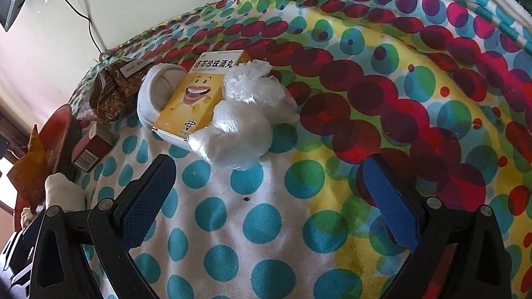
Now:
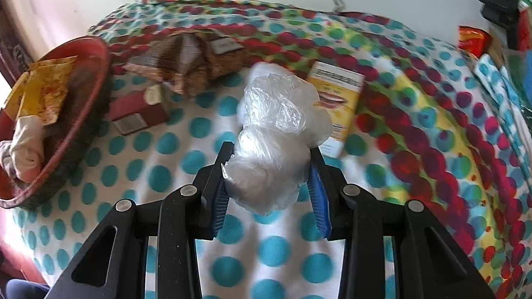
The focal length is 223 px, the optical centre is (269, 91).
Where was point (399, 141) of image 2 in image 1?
[314, 84]
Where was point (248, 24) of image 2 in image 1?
[170, 39]
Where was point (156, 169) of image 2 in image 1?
[103, 190]
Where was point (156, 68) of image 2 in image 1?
[90, 109]
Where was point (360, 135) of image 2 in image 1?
hidden
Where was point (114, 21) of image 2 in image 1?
[82, 87]
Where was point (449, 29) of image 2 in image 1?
out of view
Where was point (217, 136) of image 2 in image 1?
[139, 147]
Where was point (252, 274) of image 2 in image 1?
[165, 271]
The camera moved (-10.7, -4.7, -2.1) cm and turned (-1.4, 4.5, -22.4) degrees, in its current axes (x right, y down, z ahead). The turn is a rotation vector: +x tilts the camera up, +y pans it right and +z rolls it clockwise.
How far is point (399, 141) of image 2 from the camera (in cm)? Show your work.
Same point in image 1: (314, 84)
Lens distortion: too large to triangulate
Estimated depth ≈ 18.8 cm
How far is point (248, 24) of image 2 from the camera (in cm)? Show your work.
Same point in image 1: (170, 39)
Lens distortion: too large to triangulate
Estimated depth ≈ 33.3 cm
